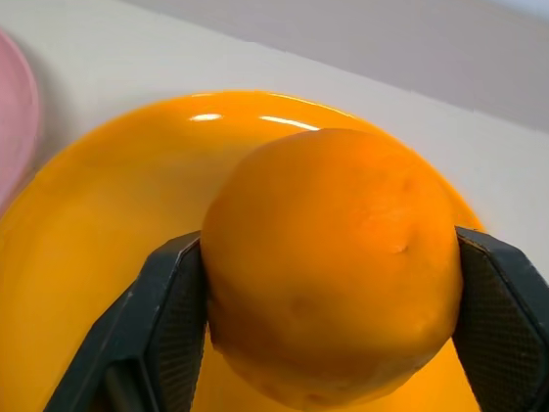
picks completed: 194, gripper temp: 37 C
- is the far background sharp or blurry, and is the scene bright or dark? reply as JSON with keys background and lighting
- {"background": "blurry", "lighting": "bright"}
- How far back from the lens is the lumpy yellow-orange fruit seen at column 334, row 263? Measure in centimeters. Answer in a sentence.
- In this image, the depth of the lumpy yellow-orange fruit seen at column 334, row 263 is roughly 7.0 cm.
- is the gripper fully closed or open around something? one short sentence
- It's partly open, with its jaws on either side of a round orange object.
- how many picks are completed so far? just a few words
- 194 picks
- The point at column 184, row 127 and the point at column 34, row 256: which one is nearer to the camera? Answer in a sentence.
- Between the point at column 184, row 127 and the point at column 34, row 256, the lens is nearest to the point at column 34, row 256.
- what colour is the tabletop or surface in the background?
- White or light grey
